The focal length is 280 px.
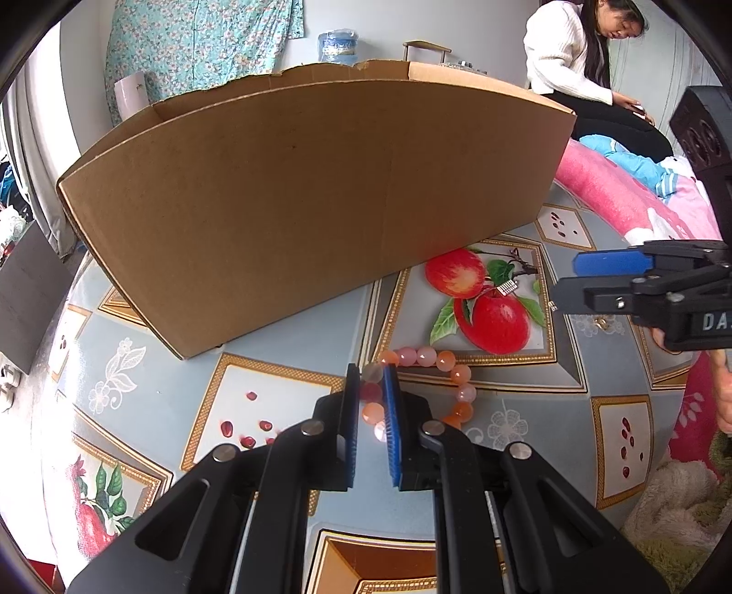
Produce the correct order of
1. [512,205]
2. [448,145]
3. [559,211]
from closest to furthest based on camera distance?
[448,145] < [512,205] < [559,211]

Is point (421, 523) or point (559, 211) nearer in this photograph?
point (421, 523)

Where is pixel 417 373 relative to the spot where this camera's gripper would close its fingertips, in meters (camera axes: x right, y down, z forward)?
(0.025, -0.003, 0.002)

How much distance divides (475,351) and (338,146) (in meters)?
0.117

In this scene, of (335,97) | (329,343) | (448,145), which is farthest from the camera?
(329,343)

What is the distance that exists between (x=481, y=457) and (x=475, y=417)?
53 mm

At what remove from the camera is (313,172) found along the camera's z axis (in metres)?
0.093

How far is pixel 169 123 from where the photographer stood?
5.2 cm

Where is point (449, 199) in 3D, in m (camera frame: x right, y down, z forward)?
(0.045, -0.059, 0.141)

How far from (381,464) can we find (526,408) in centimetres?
7.7

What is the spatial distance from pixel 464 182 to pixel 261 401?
0.153 metres

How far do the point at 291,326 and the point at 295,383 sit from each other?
0.033 meters

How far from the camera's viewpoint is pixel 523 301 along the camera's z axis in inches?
6.40

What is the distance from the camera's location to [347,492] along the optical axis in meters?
0.098

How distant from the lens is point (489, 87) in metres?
0.182

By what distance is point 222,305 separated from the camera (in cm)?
11.8

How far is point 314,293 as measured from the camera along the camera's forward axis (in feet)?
0.479

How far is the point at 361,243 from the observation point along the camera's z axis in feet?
0.443

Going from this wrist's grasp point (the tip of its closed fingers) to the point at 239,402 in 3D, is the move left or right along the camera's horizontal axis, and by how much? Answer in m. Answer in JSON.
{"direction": "left", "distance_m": 0.061}

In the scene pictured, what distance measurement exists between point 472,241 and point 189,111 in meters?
0.282

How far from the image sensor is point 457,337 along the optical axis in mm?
146

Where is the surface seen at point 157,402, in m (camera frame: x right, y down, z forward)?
(-0.113, 0.051, 0.114)

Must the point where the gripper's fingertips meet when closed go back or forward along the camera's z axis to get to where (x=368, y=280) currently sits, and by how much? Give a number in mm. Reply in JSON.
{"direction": "forward", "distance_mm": 31}

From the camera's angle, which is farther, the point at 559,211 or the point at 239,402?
the point at 559,211

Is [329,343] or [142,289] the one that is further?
[329,343]

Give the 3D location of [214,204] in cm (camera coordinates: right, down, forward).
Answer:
(-5.2, -3.6, 8.1)

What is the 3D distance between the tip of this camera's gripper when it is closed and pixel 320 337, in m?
0.033
